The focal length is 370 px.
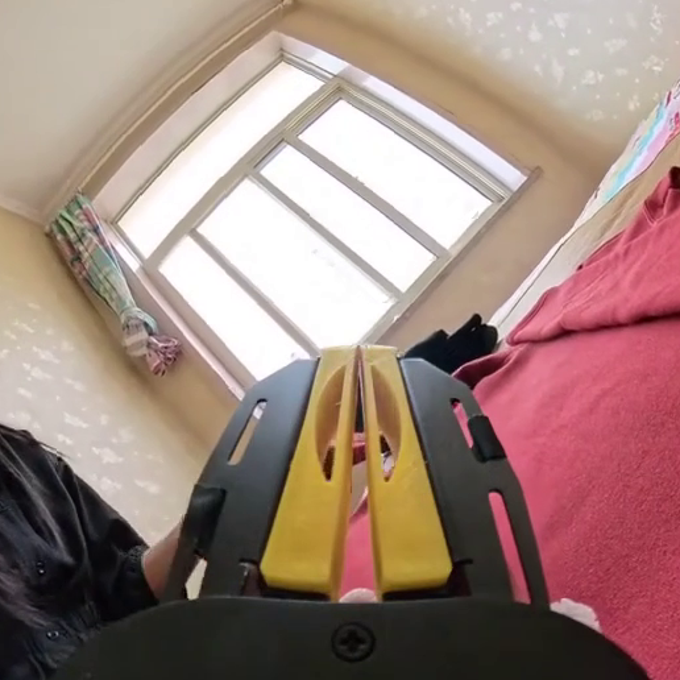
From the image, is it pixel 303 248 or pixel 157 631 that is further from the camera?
pixel 303 248

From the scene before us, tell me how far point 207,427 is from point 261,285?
2.549ft

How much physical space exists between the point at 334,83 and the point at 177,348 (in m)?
1.91

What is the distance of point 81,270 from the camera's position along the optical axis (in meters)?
1.85

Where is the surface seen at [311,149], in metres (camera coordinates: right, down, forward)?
(-0.176, -1.145, 2.083)

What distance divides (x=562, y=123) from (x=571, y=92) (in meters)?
0.19

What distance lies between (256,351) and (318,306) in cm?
38.6

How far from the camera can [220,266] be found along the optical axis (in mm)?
1985

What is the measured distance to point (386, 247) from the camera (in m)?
1.85

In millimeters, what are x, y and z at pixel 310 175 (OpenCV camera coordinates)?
(-176, -949, 2043)

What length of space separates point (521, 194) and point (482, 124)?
445 millimetres

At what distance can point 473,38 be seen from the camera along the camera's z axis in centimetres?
138.4

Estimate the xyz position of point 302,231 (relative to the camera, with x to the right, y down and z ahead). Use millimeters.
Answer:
(-204, -585, 1956)

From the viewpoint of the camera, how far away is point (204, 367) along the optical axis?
68.88 inches

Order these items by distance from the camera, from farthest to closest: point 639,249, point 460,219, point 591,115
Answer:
point 460,219 → point 591,115 → point 639,249

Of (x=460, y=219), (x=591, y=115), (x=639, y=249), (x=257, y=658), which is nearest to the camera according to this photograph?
(x=257, y=658)

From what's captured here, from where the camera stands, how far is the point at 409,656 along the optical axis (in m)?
0.04

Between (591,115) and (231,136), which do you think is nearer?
(591,115)

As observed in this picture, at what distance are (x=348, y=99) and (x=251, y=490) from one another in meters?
2.56

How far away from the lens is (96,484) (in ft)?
3.44

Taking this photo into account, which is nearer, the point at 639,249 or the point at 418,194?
the point at 639,249

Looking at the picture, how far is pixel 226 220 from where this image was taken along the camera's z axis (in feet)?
6.83

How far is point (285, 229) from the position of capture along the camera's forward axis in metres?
1.98
